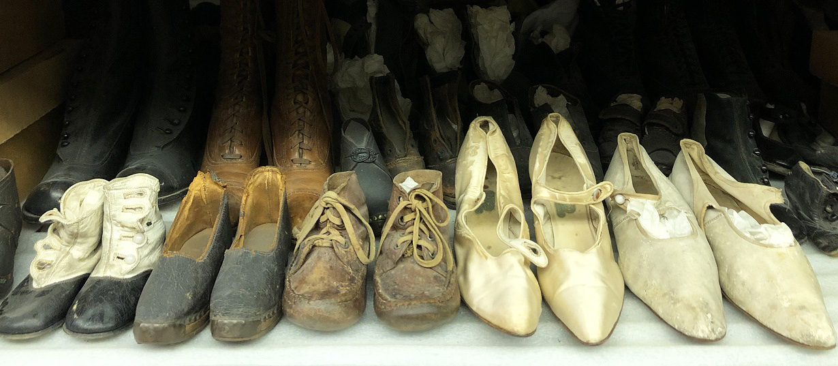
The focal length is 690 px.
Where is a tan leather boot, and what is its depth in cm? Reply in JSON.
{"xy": [416, 257], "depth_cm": 55.5}
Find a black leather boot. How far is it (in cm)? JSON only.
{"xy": [729, 135], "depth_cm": 74.4}
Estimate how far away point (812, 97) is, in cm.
87.0
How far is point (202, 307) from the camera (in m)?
0.54
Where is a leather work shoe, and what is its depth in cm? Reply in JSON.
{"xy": [253, 262], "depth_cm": 55.7}
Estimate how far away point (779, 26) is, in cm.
93.3
